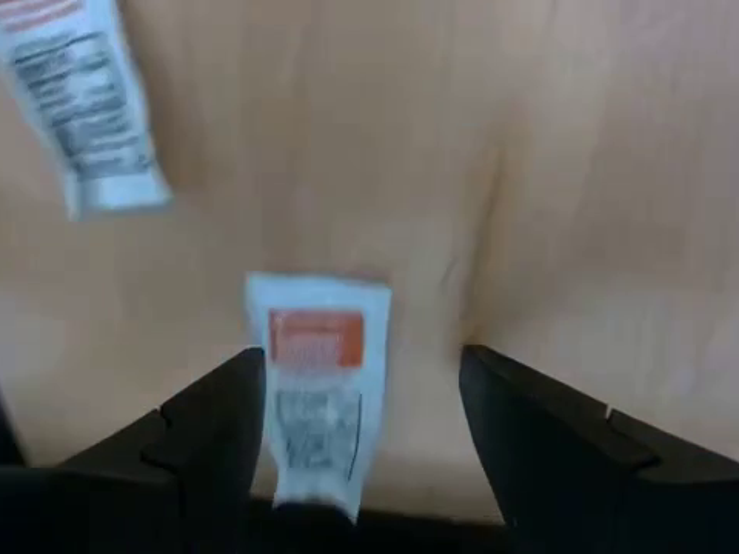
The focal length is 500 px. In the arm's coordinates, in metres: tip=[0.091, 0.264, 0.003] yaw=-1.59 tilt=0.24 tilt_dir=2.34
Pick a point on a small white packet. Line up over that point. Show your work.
Small white packet: pixel (319, 316)
Spot straight below the gripper: (362, 357)
Gap right in the picture ≈ -0.010 m
Gap up in the picture ≈ 0.010 m
Picture right, in the arm's axes = (cos(yaw), sin(yaw)) = (cos(-1.59), sin(-1.59)) = (-0.019, -1.000)
Picture up, in the arm's axes = (-sin(yaw), cos(yaw)) = (1.000, -0.019)
Move = gap right · picture right + gap up · picture up = -0.010 · (-0.019, -1.000) + 0.010 · (1.000, -0.019) = (0.010, 0.010) m
Target = tip + move = (0.091, 0.264) + (0.010, 0.010) = (0.101, 0.274) m
Length of the move = √(0.010² + 0.010²) = 0.014 m
Lined up before the move (within 0.02 m)? 0.014 < 0.02, so yes
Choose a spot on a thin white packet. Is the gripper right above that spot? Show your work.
Thin white packet: pixel (53, 40)
Spot straight below the gripper: (362, 357)
Gap right in the picture ≈ -0.057 m
Gap up in the picture ≈ 0.063 m
Picture right, in the arm's axes = (cos(yaw), sin(yaw)) = (cos(-1.59), sin(-1.59)) = (-0.019, -1.000)
Picture up, in the arm's axes = (-sin(yaw), cos(yaw)) = (1.000, -0.019)
Move = gap right · picture right + gap up · picture up = -0.057 · (-0.019, -1.000) + 0.063 · (1.000, -0.019) = (0.064, 0.056) m
Target = tip + move = (0.091, 0.264) + (0.064, 0.056) = (0.155, 0.320) m
Length of the move = √(0.064² + 0.056²) = 0.085 m
Lined up (within 0.02 m)? 0.085 ≥ 0.02, so no
